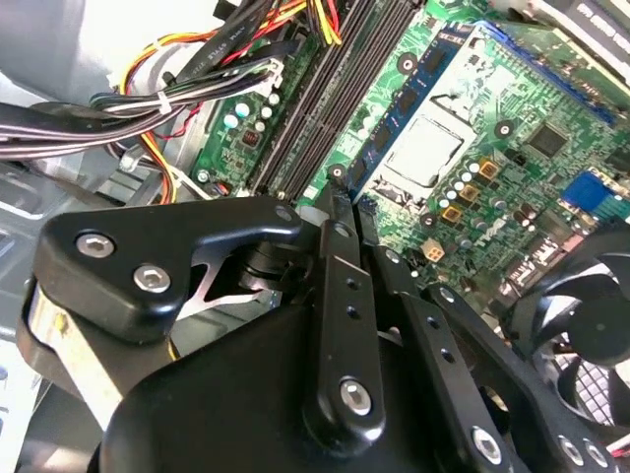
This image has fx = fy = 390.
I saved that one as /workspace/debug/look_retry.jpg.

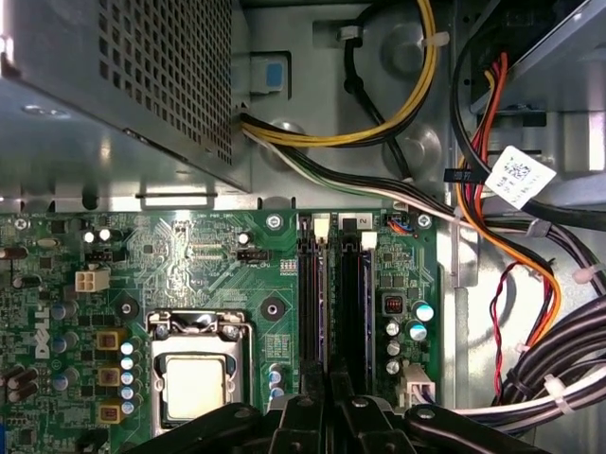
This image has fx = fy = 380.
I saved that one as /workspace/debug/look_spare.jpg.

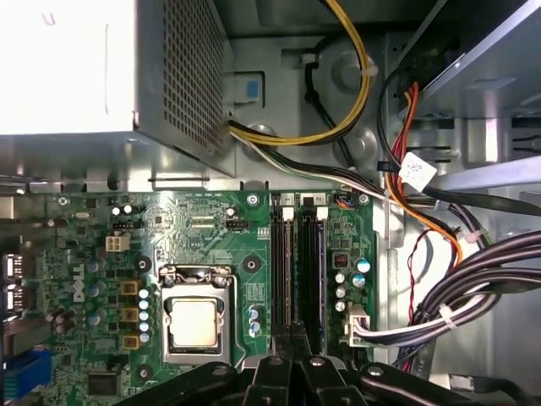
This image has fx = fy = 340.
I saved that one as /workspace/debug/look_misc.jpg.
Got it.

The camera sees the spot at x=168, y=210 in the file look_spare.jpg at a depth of 7 inches.
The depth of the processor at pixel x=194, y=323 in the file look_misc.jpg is 9 inches.
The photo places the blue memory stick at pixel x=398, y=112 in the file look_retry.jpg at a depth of 6 inches.
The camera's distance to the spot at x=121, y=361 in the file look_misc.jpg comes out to 9 inches.
